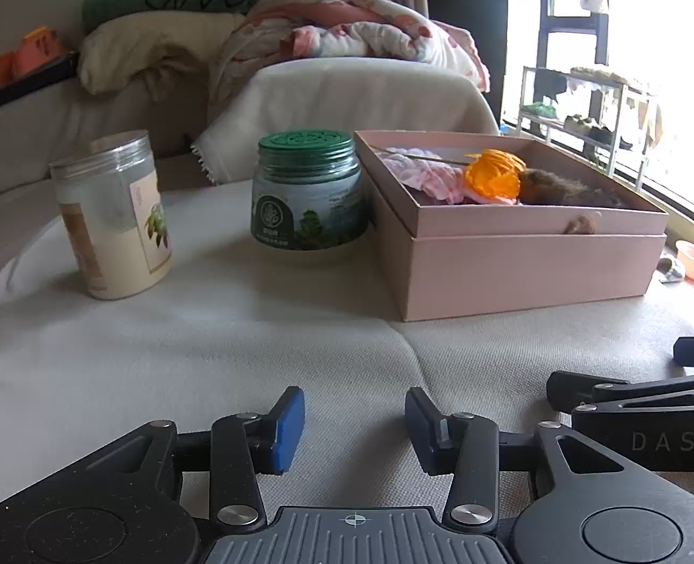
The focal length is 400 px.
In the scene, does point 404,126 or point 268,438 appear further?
point 404,126

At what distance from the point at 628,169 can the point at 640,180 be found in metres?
0.119

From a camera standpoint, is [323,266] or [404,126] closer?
[323,266]

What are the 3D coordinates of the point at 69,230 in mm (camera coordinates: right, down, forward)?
(-183, -37, 214)

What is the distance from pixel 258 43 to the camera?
58.7cm

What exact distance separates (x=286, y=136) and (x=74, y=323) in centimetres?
19.4

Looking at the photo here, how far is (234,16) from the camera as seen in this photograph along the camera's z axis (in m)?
0.801

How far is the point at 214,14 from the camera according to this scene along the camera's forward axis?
76.8 cm

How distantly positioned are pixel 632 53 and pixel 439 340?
261.5 centimetres

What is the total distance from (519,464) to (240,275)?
0.713 ft

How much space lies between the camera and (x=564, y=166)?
1.072 feet

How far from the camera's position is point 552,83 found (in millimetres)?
1976

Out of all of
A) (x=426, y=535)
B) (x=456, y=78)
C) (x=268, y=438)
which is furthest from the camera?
(x=456, y=78)

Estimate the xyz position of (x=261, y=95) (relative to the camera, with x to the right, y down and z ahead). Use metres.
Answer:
(-0.088, -0.192, 0.368)

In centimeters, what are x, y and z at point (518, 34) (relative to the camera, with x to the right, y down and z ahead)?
(138.5, -206.6, 257.9)

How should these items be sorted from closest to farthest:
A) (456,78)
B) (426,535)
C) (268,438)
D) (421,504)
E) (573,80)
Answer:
(426,535) < (268,438) < (421,504) < (456,78) < (573,80)

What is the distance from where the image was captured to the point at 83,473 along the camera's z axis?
0.061 metres

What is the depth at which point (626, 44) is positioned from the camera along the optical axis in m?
1.644

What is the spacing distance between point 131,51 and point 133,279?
825 millimetres

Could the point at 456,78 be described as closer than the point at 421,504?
No

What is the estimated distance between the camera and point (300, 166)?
0.784 ft

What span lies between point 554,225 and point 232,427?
19.3 cm

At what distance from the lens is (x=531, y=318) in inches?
8.59
